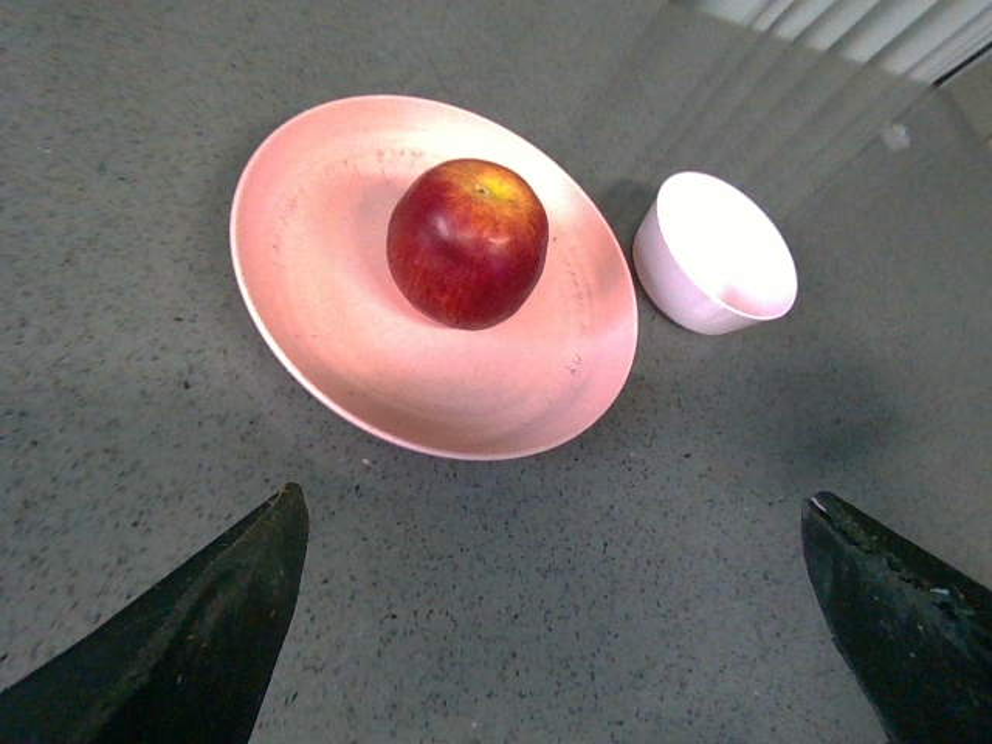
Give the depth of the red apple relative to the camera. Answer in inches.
10.8
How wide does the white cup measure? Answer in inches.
4.4
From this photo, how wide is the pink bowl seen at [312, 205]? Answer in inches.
8.3
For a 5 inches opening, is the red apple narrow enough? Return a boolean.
true
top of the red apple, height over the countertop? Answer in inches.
2.8
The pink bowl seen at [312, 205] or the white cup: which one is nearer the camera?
pink bowl
